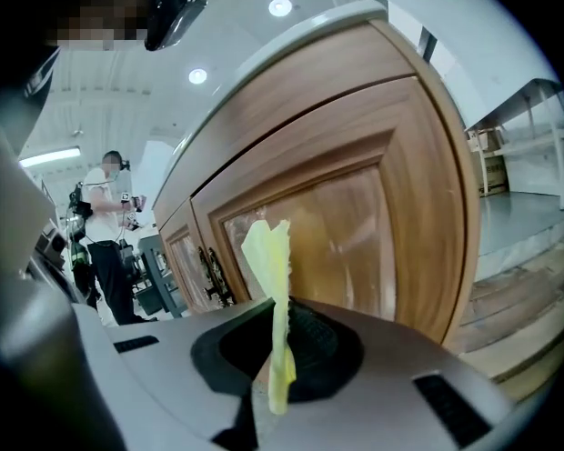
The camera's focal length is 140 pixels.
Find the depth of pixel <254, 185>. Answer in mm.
121
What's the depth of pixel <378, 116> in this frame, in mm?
63
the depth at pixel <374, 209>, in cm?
8
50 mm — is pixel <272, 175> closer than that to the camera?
no
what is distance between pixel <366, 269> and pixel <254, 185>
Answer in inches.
5
